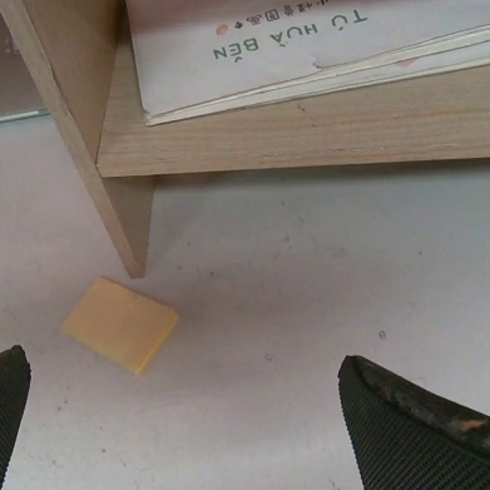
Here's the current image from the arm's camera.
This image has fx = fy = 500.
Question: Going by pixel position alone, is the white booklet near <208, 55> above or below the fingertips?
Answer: In the frame, the white booklet near <208, 55> is above the fingertips.

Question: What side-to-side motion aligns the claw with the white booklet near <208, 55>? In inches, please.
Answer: Just about 0.4 in to the right.

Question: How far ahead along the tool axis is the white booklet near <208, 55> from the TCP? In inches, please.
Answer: The white booklet near <208, 55> is 7.9 in ahead.

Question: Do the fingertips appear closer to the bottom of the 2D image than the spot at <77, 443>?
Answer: No.

